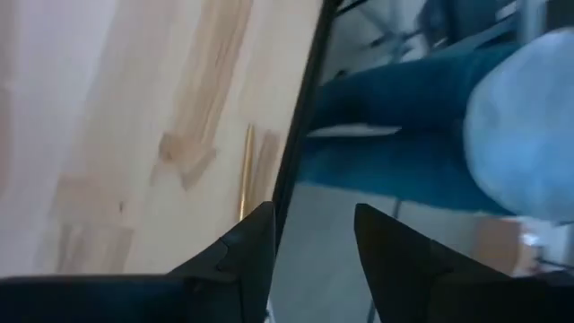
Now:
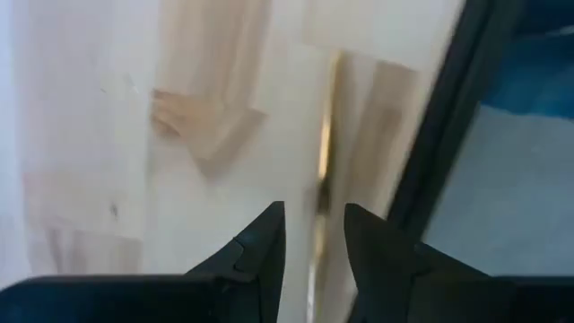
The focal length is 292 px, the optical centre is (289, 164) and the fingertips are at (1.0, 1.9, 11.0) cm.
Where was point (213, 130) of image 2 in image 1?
[191, 158]
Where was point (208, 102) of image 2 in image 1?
[191, 142]
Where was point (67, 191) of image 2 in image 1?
[90, 194]
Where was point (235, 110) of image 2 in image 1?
[204, 148]
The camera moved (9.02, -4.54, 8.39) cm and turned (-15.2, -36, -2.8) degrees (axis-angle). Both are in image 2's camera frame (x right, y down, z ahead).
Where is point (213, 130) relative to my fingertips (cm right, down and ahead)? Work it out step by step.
In image 1: (191, 158)
Lens distortion: small
With the camera's turn undone = (191, 158) rotated by (15.2, 36, 2.8) degrees = (384, 75)
Parallax in x = 384 - 213 = 171 px
Pixels from centre = 384 - 289 = 95 px
Depth = (focal length * move right - pixels from centre * move ahead) / parallax = (292 * 9.02 - 95 * 8.39) / 171 = (2633.84 - 797.05) / 171 = 1836.79 / 171 = 10.7 cm
Right of the camera = (x - centre x) * depth / focal length = (213 - 289) * 10.7 / 292 = -2.8 cm
Down from the camera = (y - centre y) * depth / focal length = (130 - 164) * 10.7 / 292 = -1.2 cm
From the fingertips = (right, down, depth) - fingertips = (-2.8, -1.2, 10.7) - (1.0, 1.9, 11.0) = (-3.8, -3.1, -0.3) cm
If I closed now, would that point be between the fingertips? no
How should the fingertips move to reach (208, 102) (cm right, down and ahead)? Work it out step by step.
In image 1: (191, 142)
Lens distortion: small
With the camera's turn undone = (191, 142) rotated by (15.2, 36, 2.8) degrees = (385, 58)
Parallax in x = 385 - 208 = 177 px
Pixels from centre = 385 - 289 = 96 px
Depth = (focal length * move right - pixels from centre * move ahead) / parallax = (292 * 9.02 - 96 * 8.39) / 177 = (2633.84 - 805.44) / 177 = 1828.4 / 177 = 10.3 cm
Right of the camera = (x - centre x) * depth / focal length = (208 - 289) * 10.3 / 292 = -2.9 cm
Down from the camera = (y - centre y) * depth / focal length = (102 - 164) * 10.3 / 292 = -2.2 cm
From the fingertips = (right, down, depth) - fingertips = (-2.9, -2.2, 10.3) - (1.0, 1.9, 11.0) = (-3.9, -4.1, -0.7) cm
If I closed now, would that point be between the fingertips? no
